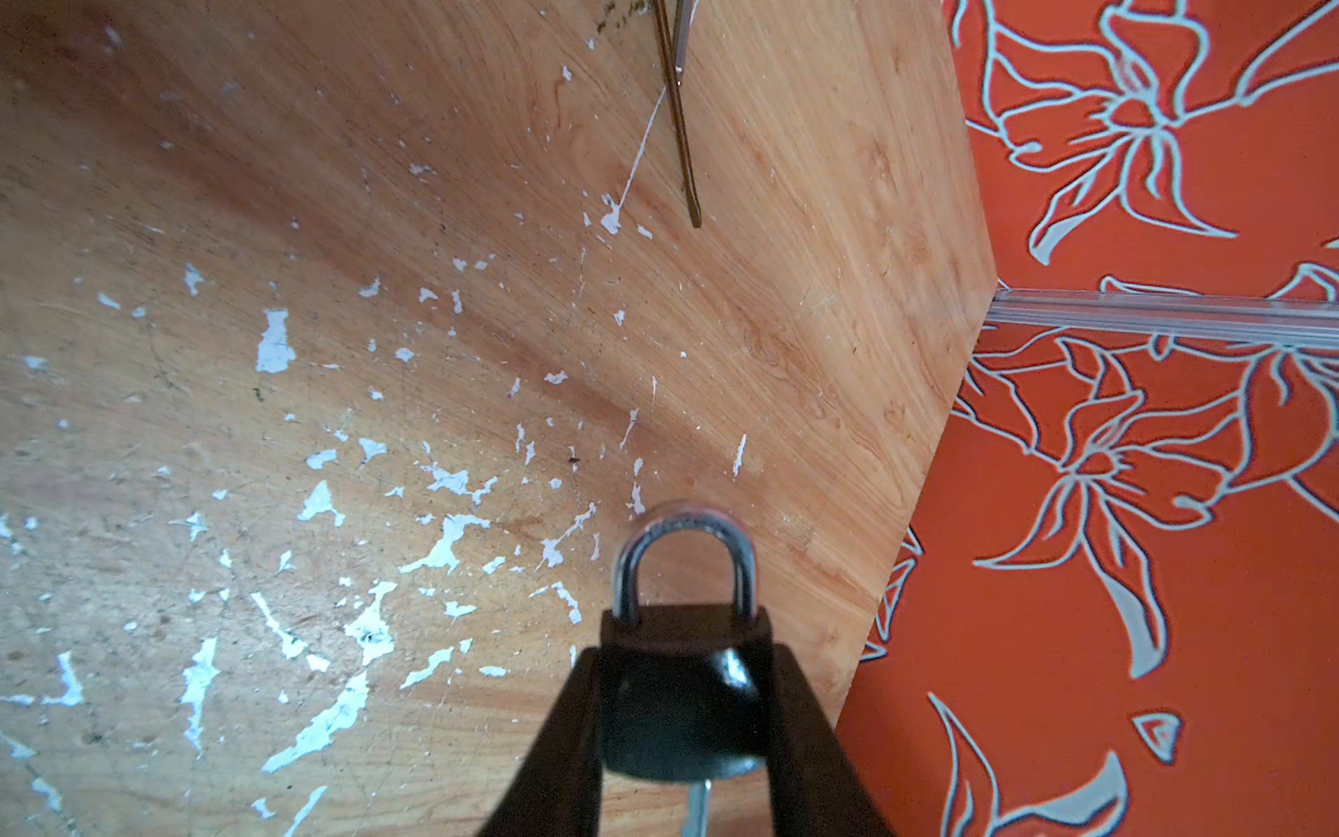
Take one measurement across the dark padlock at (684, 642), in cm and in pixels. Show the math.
Actual span ~ 3.1 cm
Opposite edges: (601, 642), (771, 642)
Span in pixels = 771 - 601 = 170 px
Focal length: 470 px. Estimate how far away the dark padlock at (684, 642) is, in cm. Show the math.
Distance from the camera = focal length * actual span / span in pixels = 470 * 3.1 / 170 = 8.6 cm
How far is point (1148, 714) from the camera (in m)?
0.470
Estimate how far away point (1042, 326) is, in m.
0.684
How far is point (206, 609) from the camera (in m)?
0.155
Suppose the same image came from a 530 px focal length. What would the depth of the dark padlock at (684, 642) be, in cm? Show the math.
Distance from the camera = focal length * actual span / span in pixels = 530 * 3.1 / 170 = 9.7 cm
